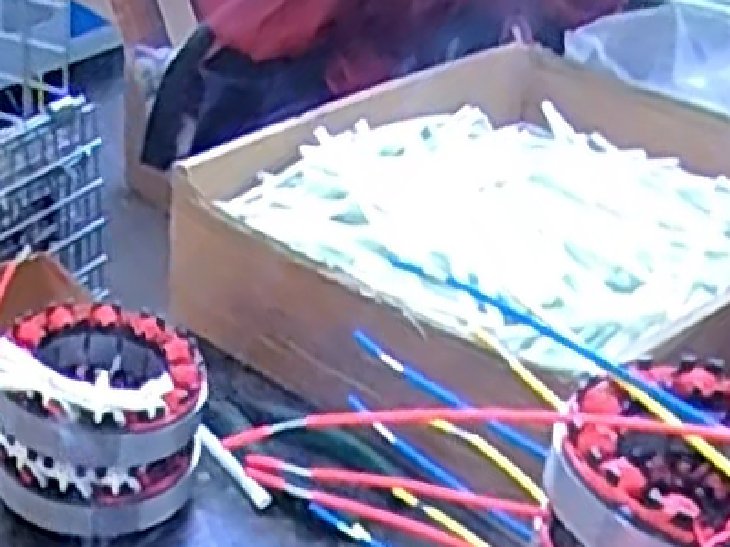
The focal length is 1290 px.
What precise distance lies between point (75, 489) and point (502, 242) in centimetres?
23.0

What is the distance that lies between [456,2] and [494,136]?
0.20 meters

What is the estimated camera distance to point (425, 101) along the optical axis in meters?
0.77

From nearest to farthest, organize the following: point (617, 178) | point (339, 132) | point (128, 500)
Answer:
point (128, 500)
point (339, 132)
point (617, 178)

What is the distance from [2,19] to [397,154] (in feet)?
3.40

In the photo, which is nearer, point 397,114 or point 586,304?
point 586,304

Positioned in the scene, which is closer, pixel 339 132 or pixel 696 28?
pixel 339 132

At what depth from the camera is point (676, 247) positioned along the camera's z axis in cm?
67.1

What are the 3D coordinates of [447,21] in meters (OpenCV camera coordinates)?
(0.059, -0.184, 0.957)

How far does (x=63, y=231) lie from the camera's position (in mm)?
1422

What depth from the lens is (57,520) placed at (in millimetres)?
512

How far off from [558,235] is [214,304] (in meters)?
0.17

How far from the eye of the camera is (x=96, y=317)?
54.5 cm

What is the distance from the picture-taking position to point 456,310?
0.57m

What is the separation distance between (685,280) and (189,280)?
0.780 feet

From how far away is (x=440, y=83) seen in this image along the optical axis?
783 millimetres

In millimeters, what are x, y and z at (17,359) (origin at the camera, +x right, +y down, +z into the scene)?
(-136, 34, 496)

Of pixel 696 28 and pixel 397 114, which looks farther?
pixel 696 28

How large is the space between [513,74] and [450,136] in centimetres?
7.8

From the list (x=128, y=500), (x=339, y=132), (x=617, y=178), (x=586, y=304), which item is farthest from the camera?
(x=617, y=178)

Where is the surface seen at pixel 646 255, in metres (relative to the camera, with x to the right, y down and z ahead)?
(0.136, -0.009, 0.651)

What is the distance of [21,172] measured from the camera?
1.31 m

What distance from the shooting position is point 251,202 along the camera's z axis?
26.00 inches
